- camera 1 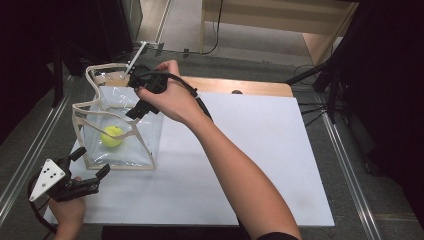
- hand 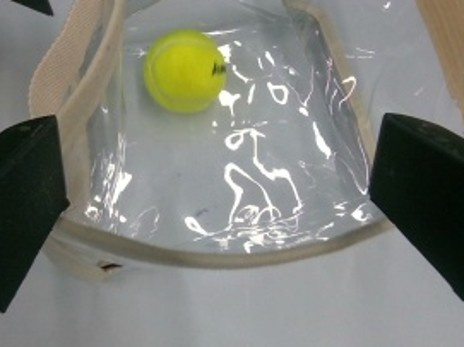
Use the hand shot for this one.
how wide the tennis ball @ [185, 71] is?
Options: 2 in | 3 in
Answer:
3 in
